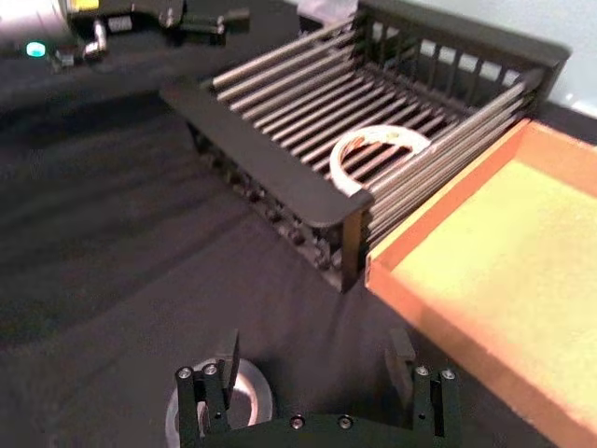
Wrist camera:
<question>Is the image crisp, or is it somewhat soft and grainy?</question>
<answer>The image is somewhat soft and grainy.</answer>
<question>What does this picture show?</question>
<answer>A robot gripper is over a dark surface with a black rack with metal rods, a shallow open box and ring-shaped rolls, and part of another robotic device is at the top left.</answer>
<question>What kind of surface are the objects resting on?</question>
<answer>They rest on a surface covered with dark, slightly wrinkled cloth.</answer>
<question>Estimate how far from the lens the roll near (x=261, y=396) is. [m]</question>
<answer>0.202</answer>
<question>So how far away from us is the spot at (x=269, y=287) in this picture in m?</question>
<answer>0.276</answer>
